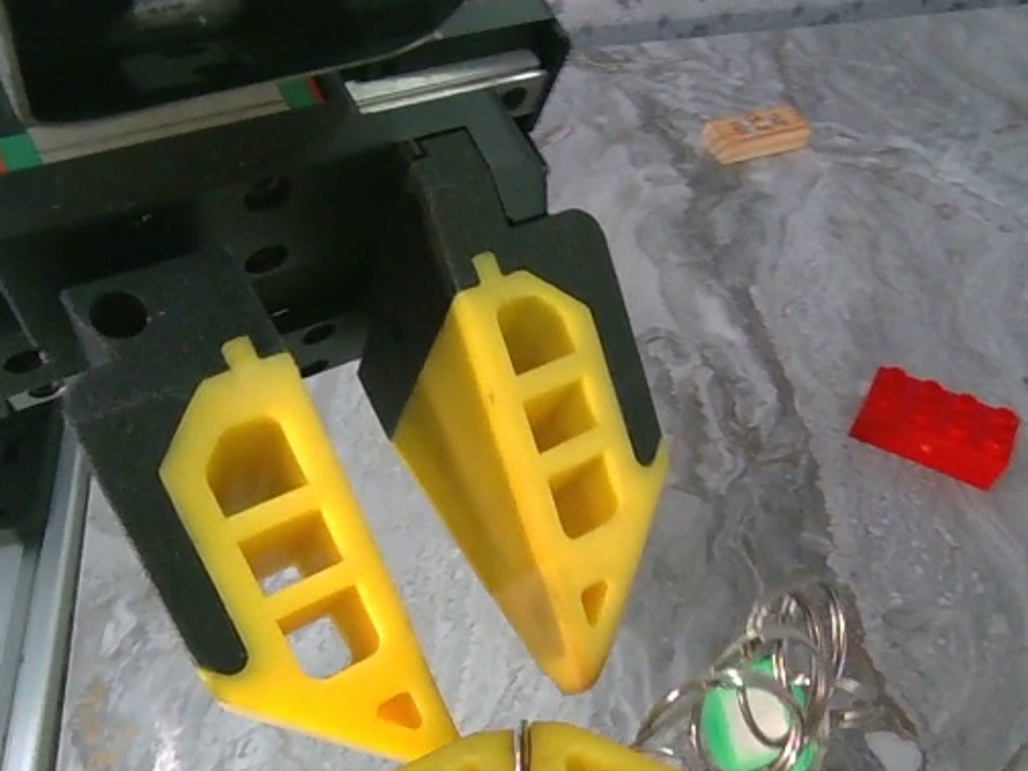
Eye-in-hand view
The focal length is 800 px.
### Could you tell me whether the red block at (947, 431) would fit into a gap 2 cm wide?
No

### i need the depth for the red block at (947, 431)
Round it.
34 cm

